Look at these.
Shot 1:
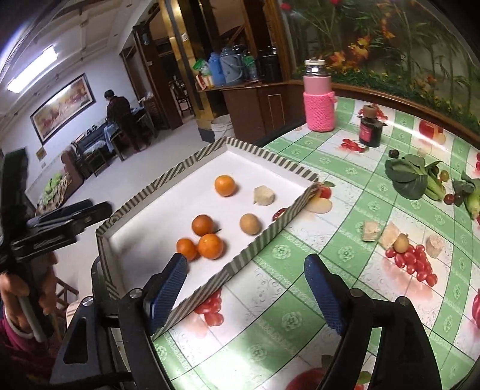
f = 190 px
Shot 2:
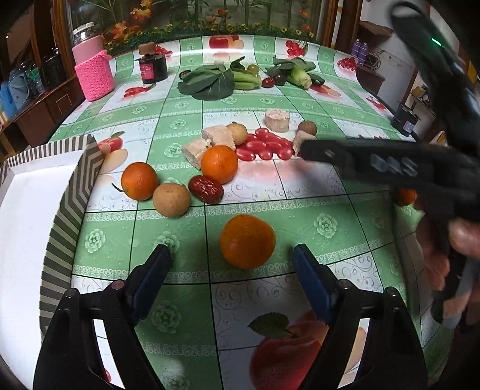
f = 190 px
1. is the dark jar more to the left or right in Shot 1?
Right.
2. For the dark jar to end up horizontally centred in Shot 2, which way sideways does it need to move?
Right.
